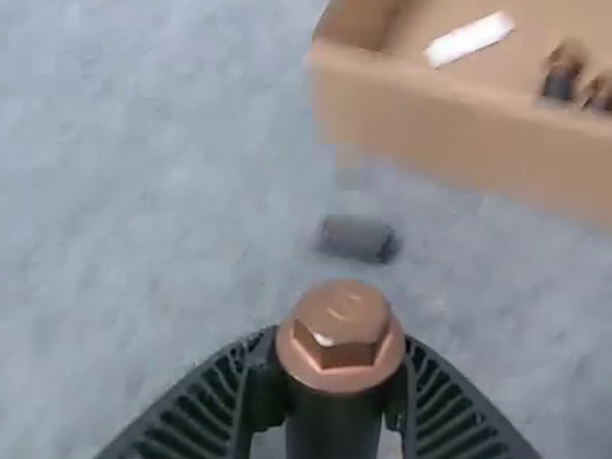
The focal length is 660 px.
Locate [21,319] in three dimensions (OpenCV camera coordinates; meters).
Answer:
(-0.146, 0.047, 0.356)

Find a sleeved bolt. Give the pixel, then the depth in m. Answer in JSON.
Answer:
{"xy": [335, 397], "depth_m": 0.115}

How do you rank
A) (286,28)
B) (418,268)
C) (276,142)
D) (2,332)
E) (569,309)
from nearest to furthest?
(569,309)
(418,268)
(2,332)
(276,142)
(286,28)

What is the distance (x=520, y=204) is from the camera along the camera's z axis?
0.328 m

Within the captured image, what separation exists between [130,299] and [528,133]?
0.703 feet

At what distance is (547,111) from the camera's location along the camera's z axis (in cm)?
27.6

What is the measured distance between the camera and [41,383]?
33.3 cm

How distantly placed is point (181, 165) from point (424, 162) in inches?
5.74

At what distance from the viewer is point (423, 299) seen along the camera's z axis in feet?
1.040

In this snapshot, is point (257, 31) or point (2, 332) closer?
point (2, 332)

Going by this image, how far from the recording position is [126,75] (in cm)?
44.8

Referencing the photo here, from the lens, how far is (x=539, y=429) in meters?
0.273

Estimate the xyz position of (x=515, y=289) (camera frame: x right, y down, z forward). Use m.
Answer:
(0.101, 0.029, 0.310)

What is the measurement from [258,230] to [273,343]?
0.233 meters

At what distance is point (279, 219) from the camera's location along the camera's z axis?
36.1cm

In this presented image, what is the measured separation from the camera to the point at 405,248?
33.5cm

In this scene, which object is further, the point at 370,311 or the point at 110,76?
the point at 110,76

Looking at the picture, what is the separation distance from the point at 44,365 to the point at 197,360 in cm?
7.8
